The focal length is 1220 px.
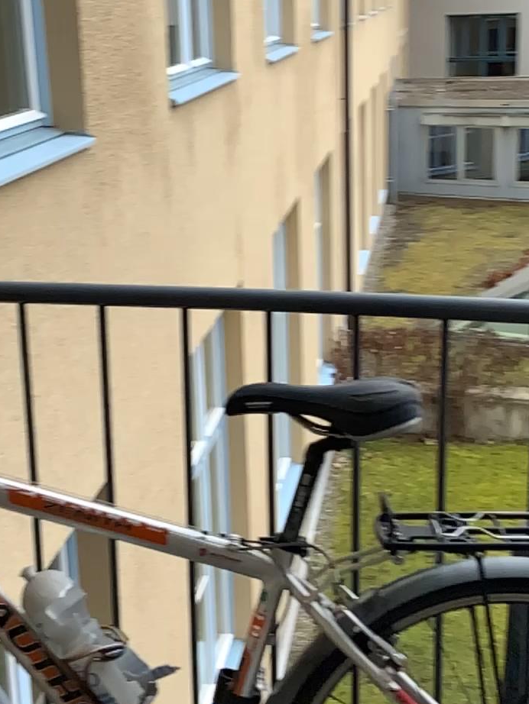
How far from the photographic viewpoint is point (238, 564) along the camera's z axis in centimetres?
166

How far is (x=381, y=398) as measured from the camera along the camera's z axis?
5.32 ft

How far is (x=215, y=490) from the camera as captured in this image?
1.83m

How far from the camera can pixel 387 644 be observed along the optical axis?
1.84 metres

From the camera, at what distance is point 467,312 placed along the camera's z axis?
5.56 feet

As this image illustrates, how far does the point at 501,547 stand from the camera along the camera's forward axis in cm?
173

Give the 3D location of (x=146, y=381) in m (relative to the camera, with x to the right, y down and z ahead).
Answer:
(-0.18, 0.04, 1.83)

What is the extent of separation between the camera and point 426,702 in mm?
1783

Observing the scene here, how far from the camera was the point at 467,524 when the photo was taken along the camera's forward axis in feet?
5.83

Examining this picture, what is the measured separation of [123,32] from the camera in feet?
15.8
